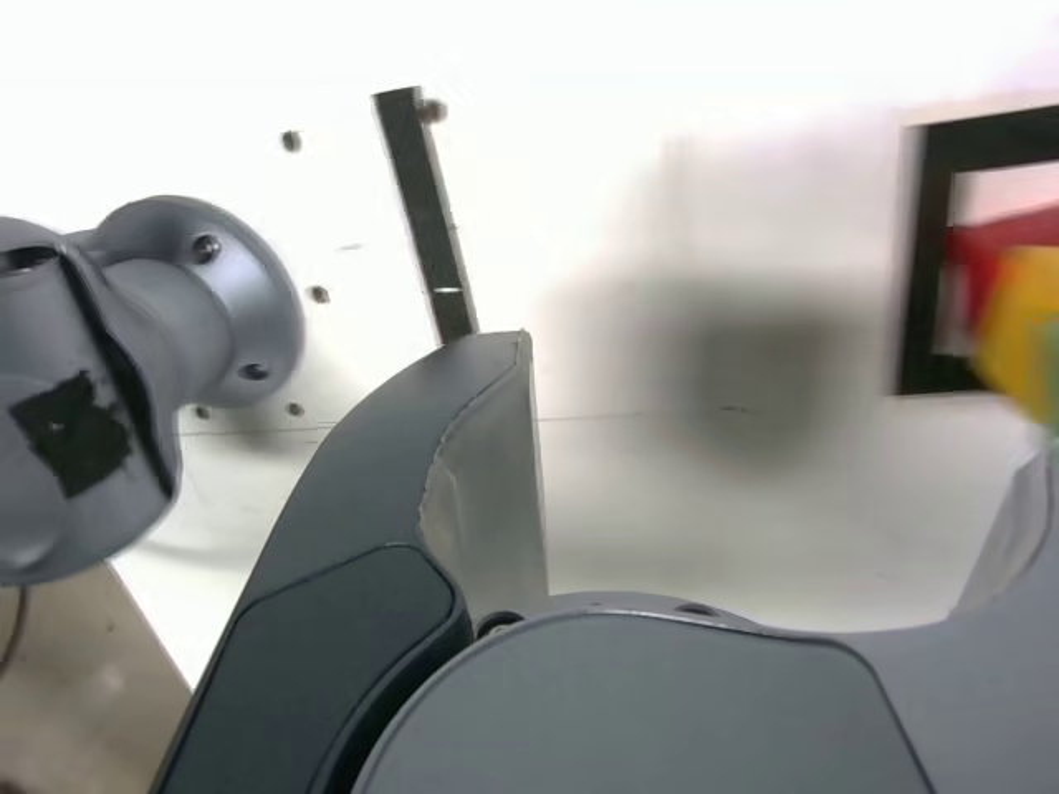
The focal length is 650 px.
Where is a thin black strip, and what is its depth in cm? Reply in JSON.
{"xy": [409, 144], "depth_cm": 25.3}
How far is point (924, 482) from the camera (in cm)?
28.2
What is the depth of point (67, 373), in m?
0.210
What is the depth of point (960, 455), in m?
0.272
